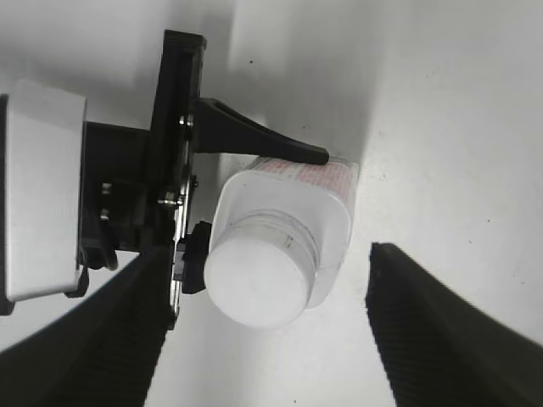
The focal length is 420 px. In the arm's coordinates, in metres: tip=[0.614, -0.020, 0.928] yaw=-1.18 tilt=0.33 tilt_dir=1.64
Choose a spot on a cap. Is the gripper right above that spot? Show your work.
Cap: at (254, 284)
Going straight down, the gripper lands at: (288, 243)
Offset right in the image ≈ -0.010 m
Offset up in the image ≈ -0.014 m
Image right, in the arm's axes = (cos(yaw), sin(yaw)) = (cos(-1.18), sin(-1.18)) = (0.381, -0.925)
Image up, in the arm's axes = (-sin(yaw), cos(yaw)) = (0.925, 0.381)
Move = offset right * image right + offset up * image up = -0.010 * (0.381, -0.925) + (-0.014) * (0.925, 0.381) = (-0.017, 0.004) m
New position = tip + move = (0.614, -0.020) + (-0.017, 0.004) = (0.597, -0.016) m
Distance to move = sqrt((-0.017)^2 + 0.004^2) = 0.017 m
Lined up (within 0.02 m)? 0.017 < 0.02, so yes
